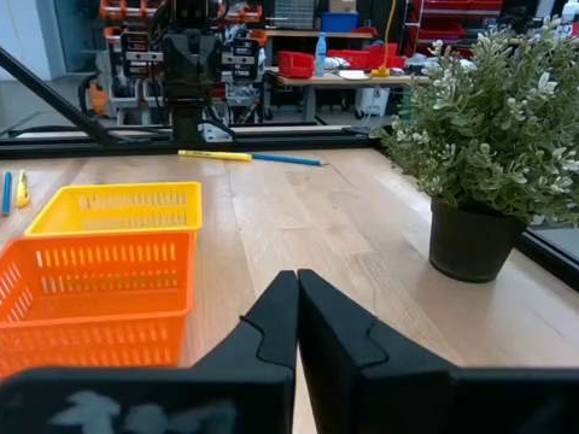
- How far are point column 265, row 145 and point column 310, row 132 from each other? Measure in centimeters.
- That's roughly 12.2 centimeters.
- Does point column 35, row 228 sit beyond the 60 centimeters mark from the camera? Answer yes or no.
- no
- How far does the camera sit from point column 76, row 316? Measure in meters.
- Looks like 0.307 meters.
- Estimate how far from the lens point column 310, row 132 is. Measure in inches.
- Depth: 31.9 inches.
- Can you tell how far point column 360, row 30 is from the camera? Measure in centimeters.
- Looks like 371.3 centimeters.
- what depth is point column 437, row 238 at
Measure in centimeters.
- 39.7 centimeters or so.
